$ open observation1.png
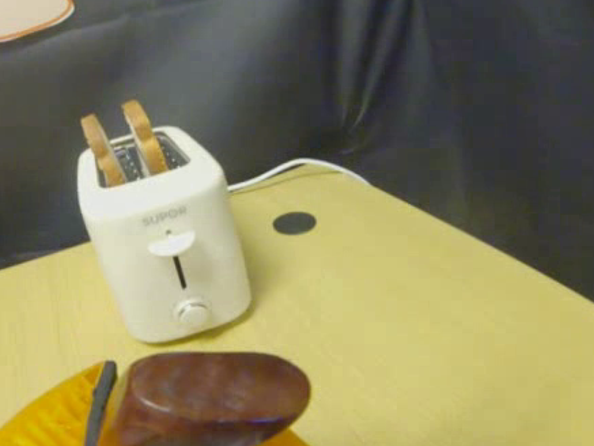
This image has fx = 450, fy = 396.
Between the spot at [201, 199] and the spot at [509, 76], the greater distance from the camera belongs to the spot at [509, 76].
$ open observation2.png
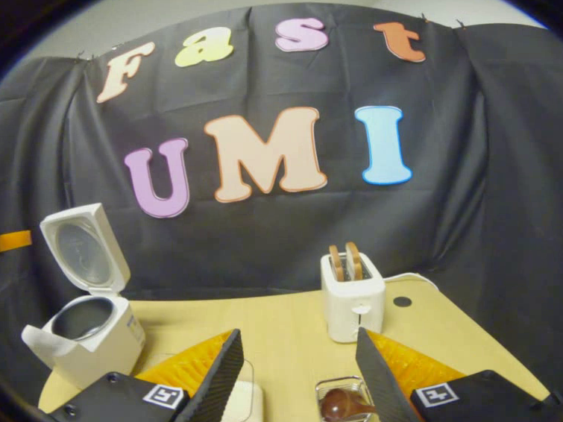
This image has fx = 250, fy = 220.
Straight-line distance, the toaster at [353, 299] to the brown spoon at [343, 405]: 236 mm.
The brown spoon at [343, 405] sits 209 mm from the camera.
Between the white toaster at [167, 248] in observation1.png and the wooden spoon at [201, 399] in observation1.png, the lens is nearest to the wooden spoon.
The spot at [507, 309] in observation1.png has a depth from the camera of 378 mm.
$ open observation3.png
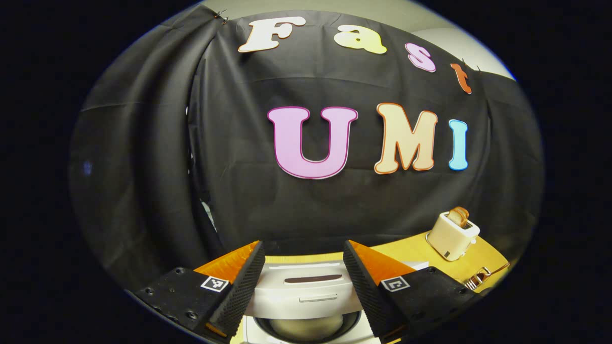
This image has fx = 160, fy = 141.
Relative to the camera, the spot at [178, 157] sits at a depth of 386 mm.
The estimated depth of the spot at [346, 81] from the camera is 469 mm.
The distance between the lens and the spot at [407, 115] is 492 mm.
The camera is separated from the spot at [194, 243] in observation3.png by 414 mm.
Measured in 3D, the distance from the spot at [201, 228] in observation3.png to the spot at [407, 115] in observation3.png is 912 mm.
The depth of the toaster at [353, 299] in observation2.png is 414 mm.
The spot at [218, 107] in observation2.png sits 713 mm from the camera.
